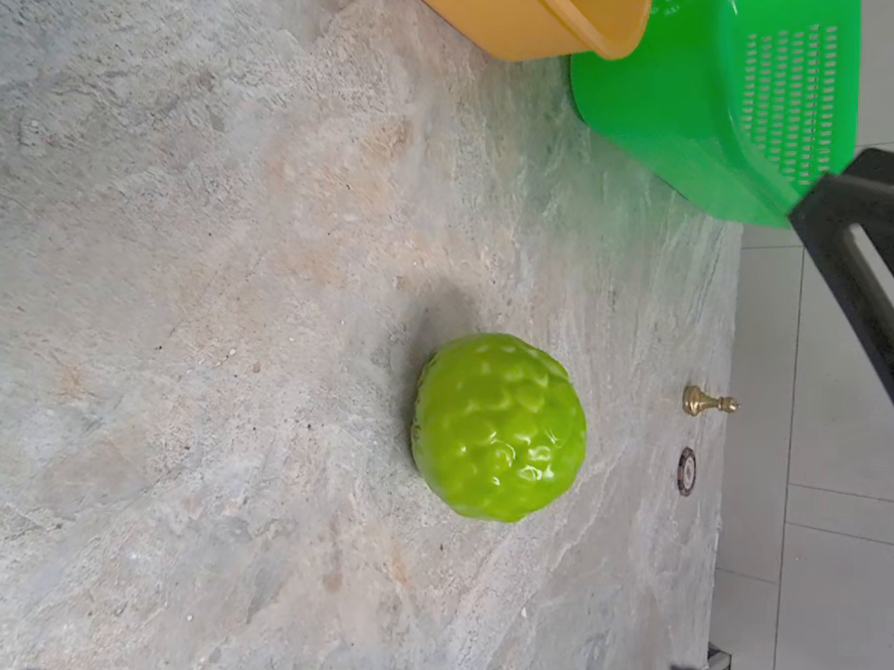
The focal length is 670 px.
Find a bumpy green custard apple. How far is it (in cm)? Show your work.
Location: (495, 413)
Endpoints: (415, 413), (585, 441)
Span in the image = √((585 - 415)² + (441 - 413)²) = 172 px
Actual span ≈ 6.9 cm
Depth = focal length × actual span / span in the image = 670 × 6.9 / 172 = 26.9 cm
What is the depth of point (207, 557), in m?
0.23
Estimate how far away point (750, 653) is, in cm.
68.4
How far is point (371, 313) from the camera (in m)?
0.28
